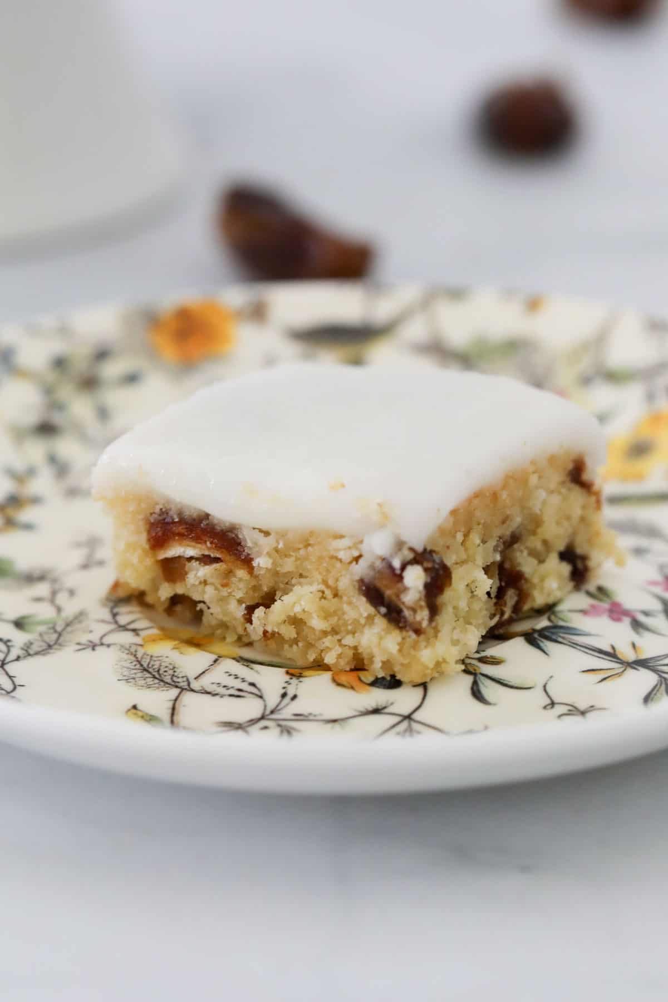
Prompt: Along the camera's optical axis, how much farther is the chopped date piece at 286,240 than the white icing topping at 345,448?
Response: 157 mm behind.

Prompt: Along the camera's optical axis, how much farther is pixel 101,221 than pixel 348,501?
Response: 193 mm behind.

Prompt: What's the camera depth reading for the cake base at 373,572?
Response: Roughly 218 mm from the viewpoint.

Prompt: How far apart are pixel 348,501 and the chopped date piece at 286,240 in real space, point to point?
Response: I get 173 mm.

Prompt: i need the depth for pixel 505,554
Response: Looks like 231 mm.

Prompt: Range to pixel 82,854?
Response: It's roughly 206 mm from the lens.

